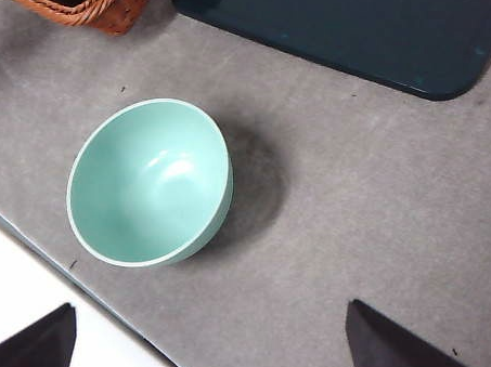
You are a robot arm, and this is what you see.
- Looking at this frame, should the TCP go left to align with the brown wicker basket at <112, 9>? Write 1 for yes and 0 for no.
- 1
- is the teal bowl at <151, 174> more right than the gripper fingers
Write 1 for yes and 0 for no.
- 0
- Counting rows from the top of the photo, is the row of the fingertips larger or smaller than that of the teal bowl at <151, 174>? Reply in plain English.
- The row number is larger for the fingertips.
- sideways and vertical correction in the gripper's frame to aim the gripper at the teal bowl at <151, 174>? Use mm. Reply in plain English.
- The alignment correction needed for the teal bowl at <151, 174> in the tool frame is 47 mm left and 48 mm down.
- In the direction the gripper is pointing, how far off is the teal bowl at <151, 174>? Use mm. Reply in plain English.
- The axial distance from the jaws to the teal bowl at <151, 174> is 259 mm.
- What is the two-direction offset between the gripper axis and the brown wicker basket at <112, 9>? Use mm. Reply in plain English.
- In the gripper's own frame, pointing the fingers straight at the brown wicker basket at <112, 9> calls for a shift of 84 mm left and 73 mm up.
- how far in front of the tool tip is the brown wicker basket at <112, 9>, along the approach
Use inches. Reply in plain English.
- Moving straight along its axis, the tool tip reaches the level of the brown wicker basket at <112, 9> after 13 in.
